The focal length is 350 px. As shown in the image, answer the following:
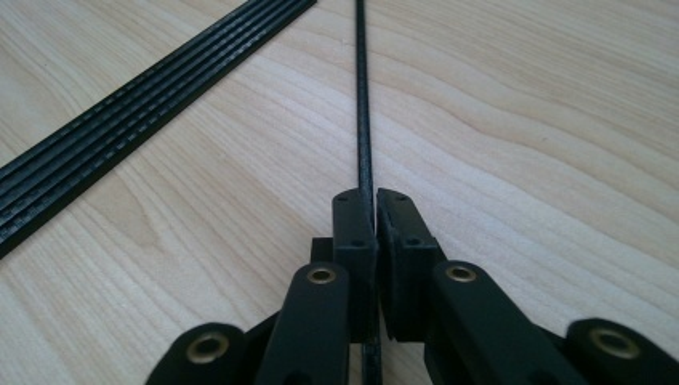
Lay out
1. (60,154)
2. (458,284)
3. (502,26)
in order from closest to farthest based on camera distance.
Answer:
(458,284)
(60,154)
(502,26)

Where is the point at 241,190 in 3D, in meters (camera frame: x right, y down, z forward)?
(-0.035, -0.001, 0.123)

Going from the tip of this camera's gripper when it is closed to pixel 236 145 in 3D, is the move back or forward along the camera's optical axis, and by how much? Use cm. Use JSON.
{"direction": "forward", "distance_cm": 1.9}

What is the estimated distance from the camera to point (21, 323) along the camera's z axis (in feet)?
0.34

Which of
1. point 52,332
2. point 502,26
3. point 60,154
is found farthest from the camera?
point 502,26

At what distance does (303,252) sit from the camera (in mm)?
112

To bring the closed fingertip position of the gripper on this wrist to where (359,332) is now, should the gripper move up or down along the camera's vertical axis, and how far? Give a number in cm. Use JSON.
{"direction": "down", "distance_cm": 2.3}

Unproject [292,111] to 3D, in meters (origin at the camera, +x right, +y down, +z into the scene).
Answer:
(-0.019, -0.032, 0.138)

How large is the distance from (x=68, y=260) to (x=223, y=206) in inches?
2.06

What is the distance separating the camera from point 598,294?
10.4 centimetres

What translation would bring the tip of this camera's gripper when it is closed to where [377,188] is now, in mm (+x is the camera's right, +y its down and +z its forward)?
(4, -8, 3)

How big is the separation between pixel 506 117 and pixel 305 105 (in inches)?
3.10

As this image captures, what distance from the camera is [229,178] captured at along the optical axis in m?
0.12

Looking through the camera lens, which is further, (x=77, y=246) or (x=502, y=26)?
(x=502, y=26)

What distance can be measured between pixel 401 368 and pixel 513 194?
0.234 feet

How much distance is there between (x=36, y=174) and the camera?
0.406 feet

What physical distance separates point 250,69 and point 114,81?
5.9 centimetres

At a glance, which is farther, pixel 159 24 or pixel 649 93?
pixel 159 24

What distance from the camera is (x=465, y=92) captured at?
14.0 cm

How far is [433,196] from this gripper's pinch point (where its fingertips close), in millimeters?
25

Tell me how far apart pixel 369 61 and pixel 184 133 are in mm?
81

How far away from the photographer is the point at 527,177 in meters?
0.12

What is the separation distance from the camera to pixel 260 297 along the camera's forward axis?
0.349 ft

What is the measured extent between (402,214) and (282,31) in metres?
0.12

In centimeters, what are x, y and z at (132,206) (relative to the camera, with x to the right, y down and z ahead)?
(-7.3, 0.5, 12.2)

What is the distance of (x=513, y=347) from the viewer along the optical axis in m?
0.05
